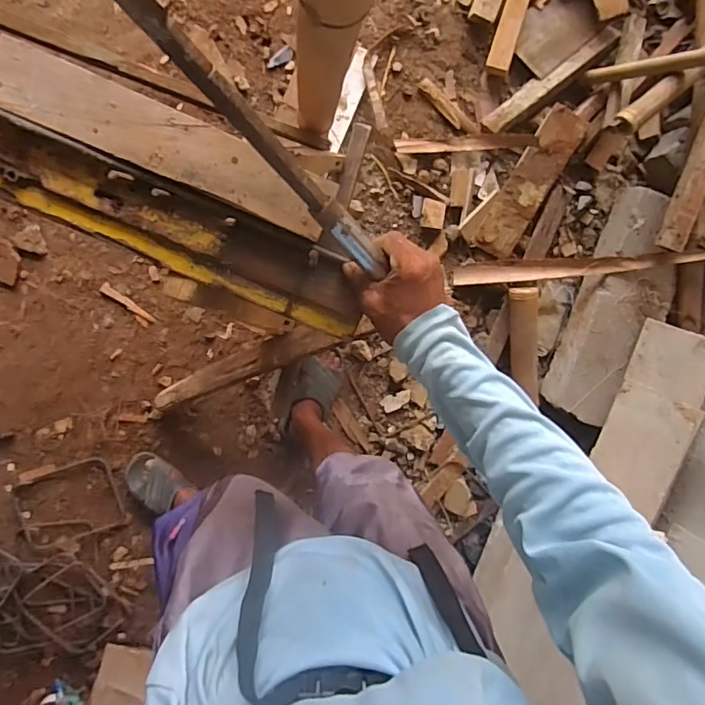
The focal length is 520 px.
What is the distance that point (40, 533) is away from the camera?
136.5 centimetres

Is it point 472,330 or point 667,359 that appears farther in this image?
point 472,330

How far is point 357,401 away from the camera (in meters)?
1.39

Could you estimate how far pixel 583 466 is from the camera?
1.335ft

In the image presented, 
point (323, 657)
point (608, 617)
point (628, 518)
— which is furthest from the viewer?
point (323, 657)

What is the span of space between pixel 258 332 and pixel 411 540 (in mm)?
781

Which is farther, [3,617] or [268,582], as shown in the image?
[3,617]

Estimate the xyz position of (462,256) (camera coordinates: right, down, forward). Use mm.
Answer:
(289, -259, 1313)

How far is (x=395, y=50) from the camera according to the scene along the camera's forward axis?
46.85 inches

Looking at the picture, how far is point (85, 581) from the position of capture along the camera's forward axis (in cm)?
142.7

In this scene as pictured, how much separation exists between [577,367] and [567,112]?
2.053ft

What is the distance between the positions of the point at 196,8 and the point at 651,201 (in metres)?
1.19

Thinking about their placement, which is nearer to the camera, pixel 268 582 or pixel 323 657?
pixel 323 657

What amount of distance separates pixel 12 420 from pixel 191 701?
1.08m

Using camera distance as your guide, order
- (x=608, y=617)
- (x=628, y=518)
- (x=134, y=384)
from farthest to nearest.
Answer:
(x=134, y=384) → (x=628, y=518) → (x=608, y=617)

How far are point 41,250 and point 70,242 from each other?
0.07 meters

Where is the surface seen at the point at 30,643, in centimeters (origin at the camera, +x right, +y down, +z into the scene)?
(-79.6, 70.8, 143.7)

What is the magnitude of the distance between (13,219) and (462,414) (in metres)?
1.22

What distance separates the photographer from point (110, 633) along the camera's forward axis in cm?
145.3

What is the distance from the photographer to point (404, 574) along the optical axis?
0.56m

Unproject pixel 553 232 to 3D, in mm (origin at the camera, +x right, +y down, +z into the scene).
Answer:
(515, -313, 1266)

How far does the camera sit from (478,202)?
128.4 centimetres

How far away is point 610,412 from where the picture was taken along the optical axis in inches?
48.53
